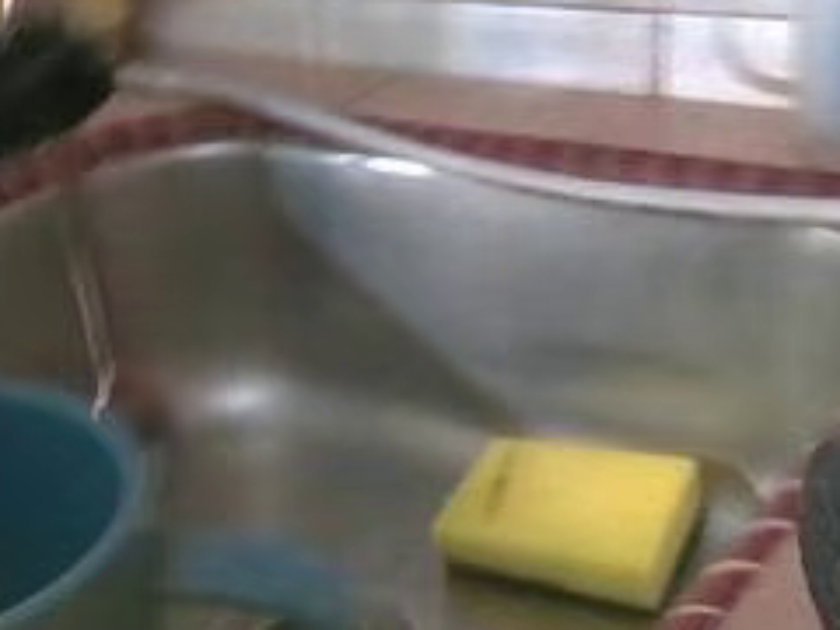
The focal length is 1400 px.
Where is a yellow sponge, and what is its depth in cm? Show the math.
Location: (565, 516)
Endpoints: (456, 491), (686, 537)
Size in the image = √((686 − 456)² + (537 − 491)²) = 235 px
Real size ≈ 9.7 cm
Distance from the camera = focal length × real size / size in the image = 1400 × 9.7 / 235 = 57.8 cm
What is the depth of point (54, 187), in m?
0.669
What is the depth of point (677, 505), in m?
0.563
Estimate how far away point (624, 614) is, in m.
0.553
